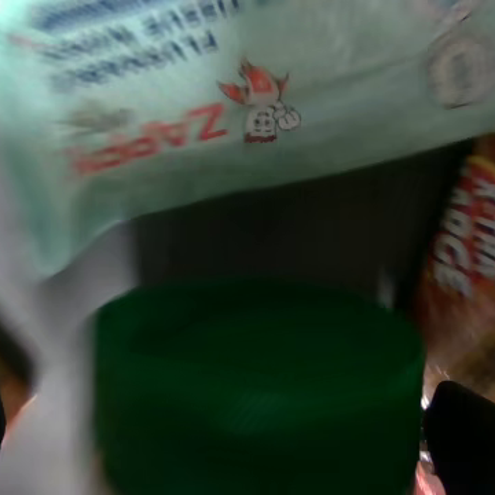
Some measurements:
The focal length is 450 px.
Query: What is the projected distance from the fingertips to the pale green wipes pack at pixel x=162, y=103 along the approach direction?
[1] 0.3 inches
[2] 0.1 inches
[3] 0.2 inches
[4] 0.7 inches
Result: 4
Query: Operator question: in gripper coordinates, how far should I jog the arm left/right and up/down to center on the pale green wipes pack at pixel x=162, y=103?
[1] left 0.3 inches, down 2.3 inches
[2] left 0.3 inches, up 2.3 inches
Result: 2
